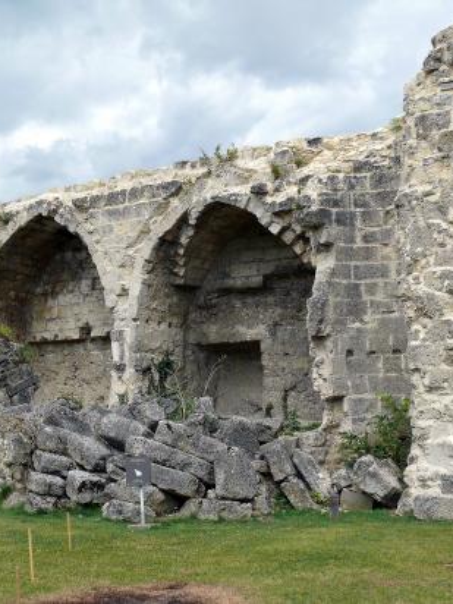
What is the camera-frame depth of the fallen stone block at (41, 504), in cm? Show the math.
Edges: (24, 500), (59, 506)
Physical size parallel to the image plane ≈ 36.6 cm
Size in the image = √((59 - 24)² + (506 - 500)²) = 36 px
Focal length ≈ 970 px
Distance = focal length · physical size / size in the image = 970 · 36.6 / 36 = 986.2 cm
